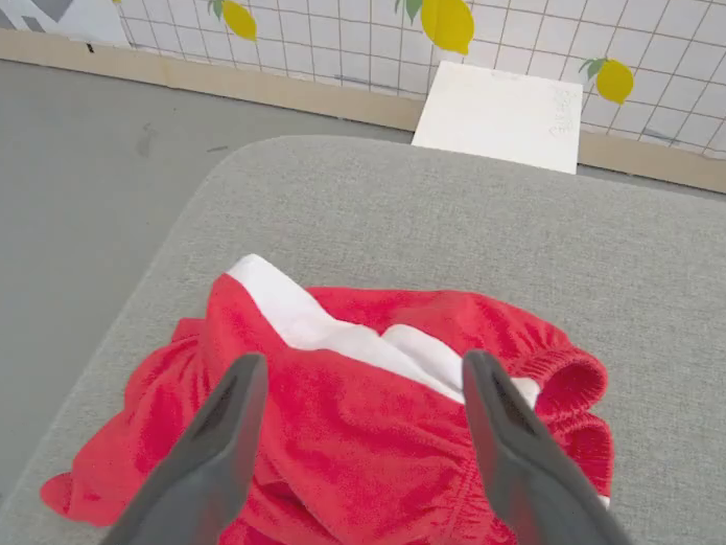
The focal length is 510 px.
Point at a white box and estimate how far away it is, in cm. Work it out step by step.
Location: (497, 116)
Edge pixels: (426, 102), (580, 129)
Apparent size = √((580 − 426)² + (129 − 102)²) = 156 px
Real size ≈ 21.7 cm
Depth = focal length × real size ÷ apparent size = 510 × 21.7 ÷ 156 = 70.9 cm
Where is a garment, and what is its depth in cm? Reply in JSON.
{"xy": [348, 446], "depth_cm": 19.4}
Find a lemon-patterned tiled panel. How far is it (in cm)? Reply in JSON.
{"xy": [723, 38], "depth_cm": 65.2}
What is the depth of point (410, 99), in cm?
86.9
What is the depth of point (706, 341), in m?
0.276
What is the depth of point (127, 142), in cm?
94.0
